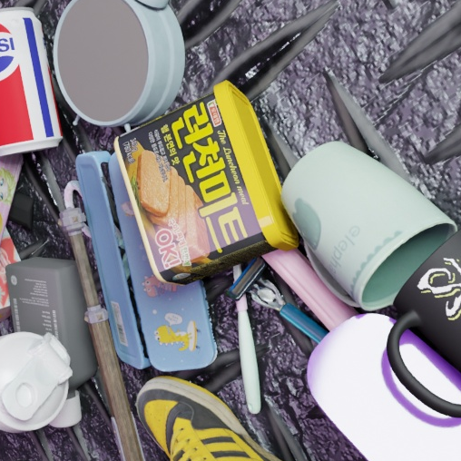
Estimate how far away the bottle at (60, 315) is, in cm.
86.9
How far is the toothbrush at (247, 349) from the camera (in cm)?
71.5
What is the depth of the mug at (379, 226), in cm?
59.5
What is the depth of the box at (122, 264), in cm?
75.1
